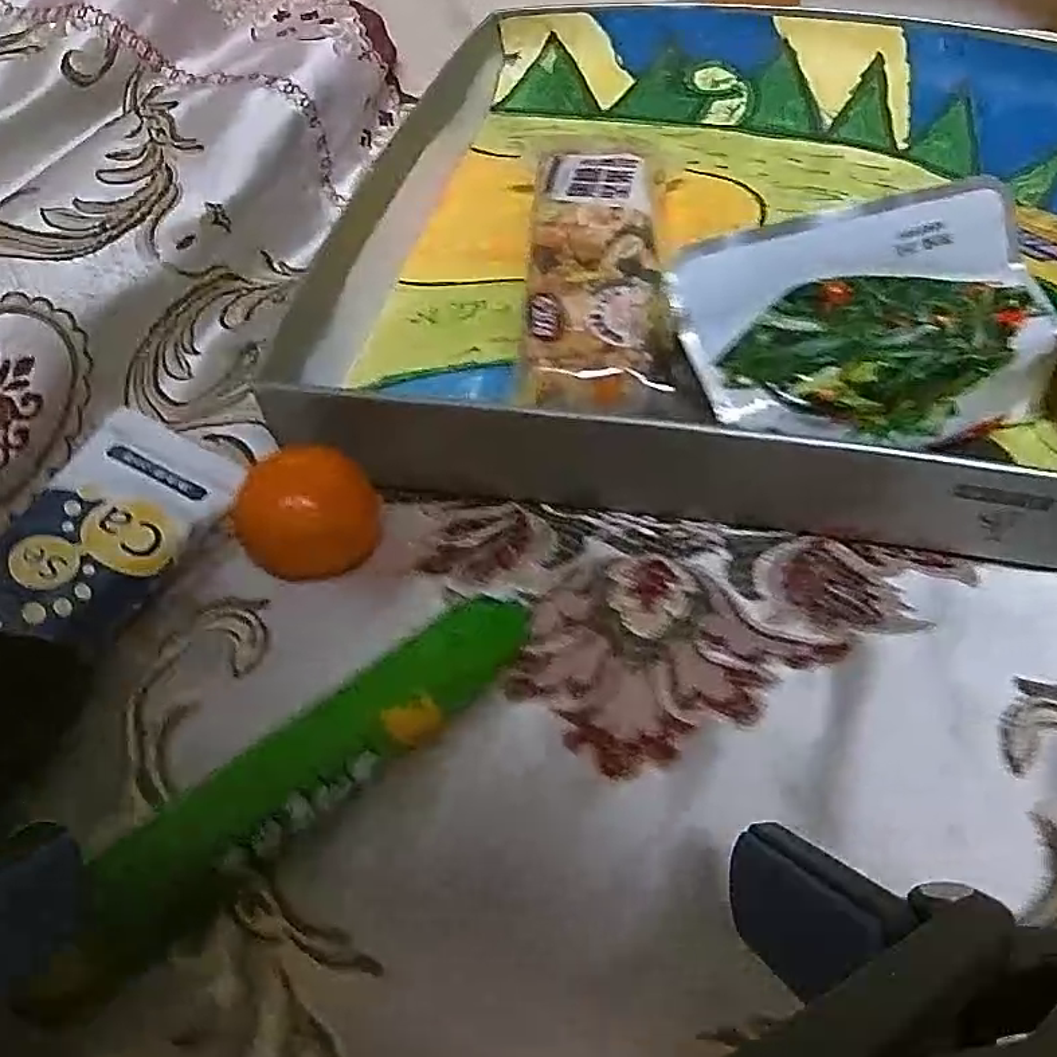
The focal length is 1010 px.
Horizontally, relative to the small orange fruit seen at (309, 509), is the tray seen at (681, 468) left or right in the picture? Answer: right
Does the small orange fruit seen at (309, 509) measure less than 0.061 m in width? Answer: yes
